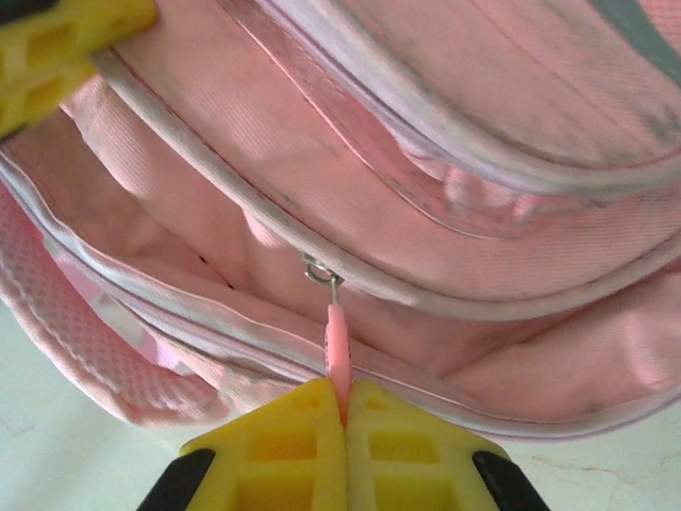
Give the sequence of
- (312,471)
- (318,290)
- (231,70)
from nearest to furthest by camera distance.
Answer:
(312,471) → (231,70) → (318,290)

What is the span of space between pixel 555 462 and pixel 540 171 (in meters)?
0.153

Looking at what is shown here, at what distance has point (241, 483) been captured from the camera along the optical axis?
0.059m

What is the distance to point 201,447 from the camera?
6.5 centimetres

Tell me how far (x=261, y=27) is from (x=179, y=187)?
0.048 metres

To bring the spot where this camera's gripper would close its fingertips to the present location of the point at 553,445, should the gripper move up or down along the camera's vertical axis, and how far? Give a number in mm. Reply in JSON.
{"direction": "down", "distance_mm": 50}

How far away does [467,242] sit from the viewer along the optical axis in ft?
0.345

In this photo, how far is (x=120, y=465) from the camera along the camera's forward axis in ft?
0.642

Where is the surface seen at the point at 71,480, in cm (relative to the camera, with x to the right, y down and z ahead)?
(-12.6, 10.7, 19.6)

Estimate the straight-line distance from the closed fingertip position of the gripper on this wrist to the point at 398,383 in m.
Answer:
0.030

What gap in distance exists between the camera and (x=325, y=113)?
10.2cm

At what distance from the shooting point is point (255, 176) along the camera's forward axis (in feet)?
0.338

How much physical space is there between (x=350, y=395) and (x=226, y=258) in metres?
0.060

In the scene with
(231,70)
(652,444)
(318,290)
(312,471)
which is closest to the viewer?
(312,471)

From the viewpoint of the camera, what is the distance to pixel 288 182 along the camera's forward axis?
0.103 m

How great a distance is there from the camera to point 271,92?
0.102 m

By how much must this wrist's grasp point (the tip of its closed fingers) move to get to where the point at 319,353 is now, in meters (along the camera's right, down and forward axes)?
(-0.007, -0.006, 0.022)

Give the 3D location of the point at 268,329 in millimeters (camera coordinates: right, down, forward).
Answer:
(-19, 20, 114)

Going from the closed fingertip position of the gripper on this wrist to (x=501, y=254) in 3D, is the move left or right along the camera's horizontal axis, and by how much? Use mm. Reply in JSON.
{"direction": "right", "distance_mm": 40}

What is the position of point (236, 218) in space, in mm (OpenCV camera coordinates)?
(-29, -11, 121)

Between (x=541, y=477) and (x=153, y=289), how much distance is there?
17.8 centimetres

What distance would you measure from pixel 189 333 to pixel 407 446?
0.071 m

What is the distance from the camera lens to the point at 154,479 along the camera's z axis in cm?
19.4

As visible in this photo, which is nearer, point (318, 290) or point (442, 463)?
point (442, 463)

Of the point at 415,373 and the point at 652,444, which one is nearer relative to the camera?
the point at 415,373

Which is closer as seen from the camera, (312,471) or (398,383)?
(312,471)

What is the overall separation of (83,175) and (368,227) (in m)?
0.079
